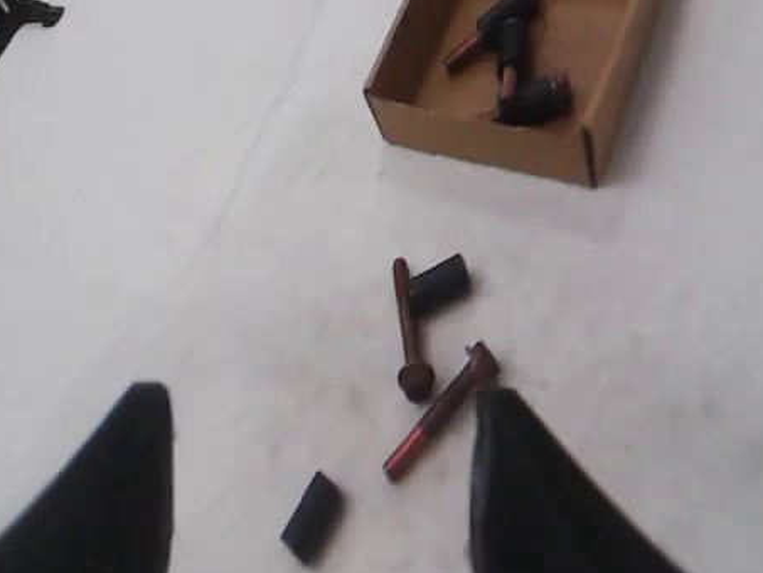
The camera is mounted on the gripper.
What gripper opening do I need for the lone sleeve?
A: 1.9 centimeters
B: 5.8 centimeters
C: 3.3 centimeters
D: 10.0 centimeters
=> A
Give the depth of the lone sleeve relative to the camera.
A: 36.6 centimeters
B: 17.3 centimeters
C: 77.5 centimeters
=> A
